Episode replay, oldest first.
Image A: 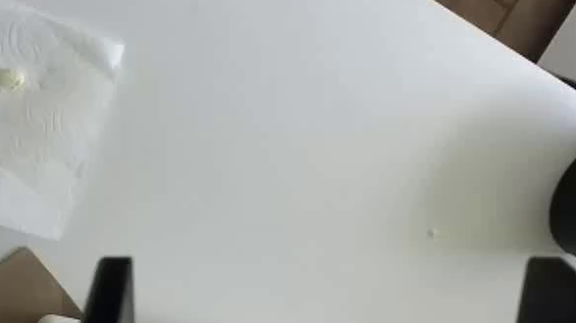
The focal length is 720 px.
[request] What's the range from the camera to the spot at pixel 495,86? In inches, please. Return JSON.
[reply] {"result_in": 29.7}
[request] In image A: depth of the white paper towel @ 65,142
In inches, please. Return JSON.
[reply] {"result_in": 23.3}
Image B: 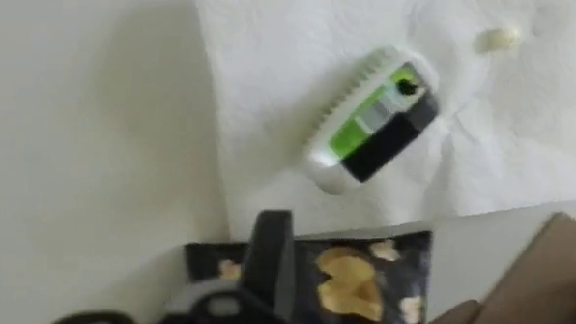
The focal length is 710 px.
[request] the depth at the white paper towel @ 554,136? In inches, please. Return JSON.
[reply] {"result_in": 19.1}
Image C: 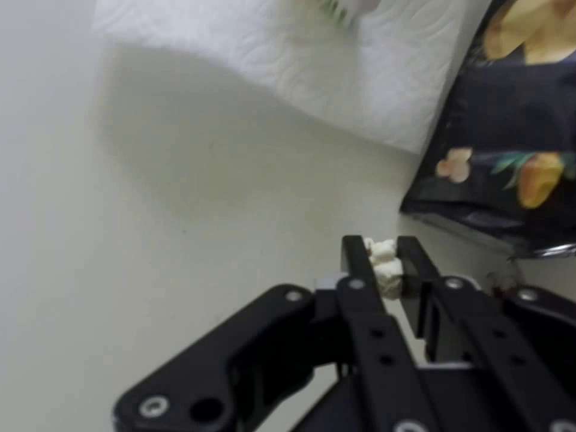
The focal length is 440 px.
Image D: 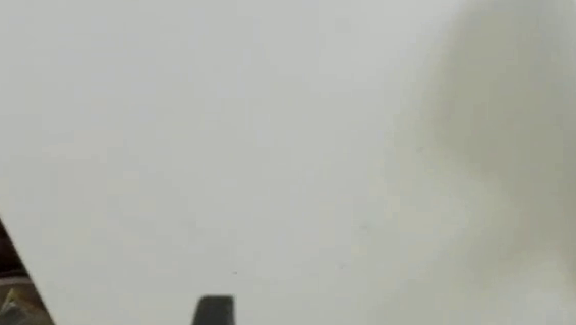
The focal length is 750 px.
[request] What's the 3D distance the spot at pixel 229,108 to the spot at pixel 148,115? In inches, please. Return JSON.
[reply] {"result_in": 1.5}
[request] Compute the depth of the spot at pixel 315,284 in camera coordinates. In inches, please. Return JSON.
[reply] {"result_in": 15.1}
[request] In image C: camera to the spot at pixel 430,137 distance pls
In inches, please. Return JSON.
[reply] {"result_in": 9.5}
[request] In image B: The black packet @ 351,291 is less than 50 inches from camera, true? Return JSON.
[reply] {"result": true}
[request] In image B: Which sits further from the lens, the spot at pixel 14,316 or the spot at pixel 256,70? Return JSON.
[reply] {"result": "spot at pixel 14,316"}
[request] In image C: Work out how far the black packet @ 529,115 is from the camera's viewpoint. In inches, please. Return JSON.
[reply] {"result_in": 8.0}
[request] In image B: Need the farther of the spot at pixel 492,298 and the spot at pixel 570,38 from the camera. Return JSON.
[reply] {"result": "spot at pixel 492,298"}
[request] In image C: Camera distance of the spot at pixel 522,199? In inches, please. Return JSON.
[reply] {"result_in": 7.7}
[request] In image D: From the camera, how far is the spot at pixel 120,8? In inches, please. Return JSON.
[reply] {"result_in": 12.8}
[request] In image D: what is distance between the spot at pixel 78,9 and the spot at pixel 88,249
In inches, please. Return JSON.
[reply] {"result_in": 4.6}
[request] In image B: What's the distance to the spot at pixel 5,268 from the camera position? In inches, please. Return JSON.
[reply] {"result_in": 18.8}
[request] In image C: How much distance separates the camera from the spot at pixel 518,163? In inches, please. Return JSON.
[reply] {"result_in": 7.8}
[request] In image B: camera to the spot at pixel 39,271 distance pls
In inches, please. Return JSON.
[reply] {"result_in": 19.0}
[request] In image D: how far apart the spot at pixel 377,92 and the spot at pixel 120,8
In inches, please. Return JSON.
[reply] {"result_in": 4.6}
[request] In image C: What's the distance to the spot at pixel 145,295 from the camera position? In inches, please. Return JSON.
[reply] {"result_in": 8.9}
